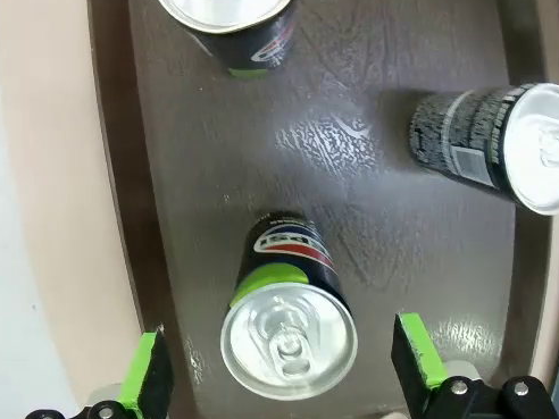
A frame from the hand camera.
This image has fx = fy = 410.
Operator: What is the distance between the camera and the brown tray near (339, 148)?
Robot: 25.3 cm
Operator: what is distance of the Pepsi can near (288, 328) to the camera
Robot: 15.1 cm
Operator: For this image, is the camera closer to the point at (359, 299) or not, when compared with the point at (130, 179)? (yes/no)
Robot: No
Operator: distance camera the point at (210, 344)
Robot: 28.2 cm
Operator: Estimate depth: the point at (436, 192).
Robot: 26.2 cm
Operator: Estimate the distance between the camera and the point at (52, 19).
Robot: 22.7 cm
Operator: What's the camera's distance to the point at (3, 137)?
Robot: 24.3 cm
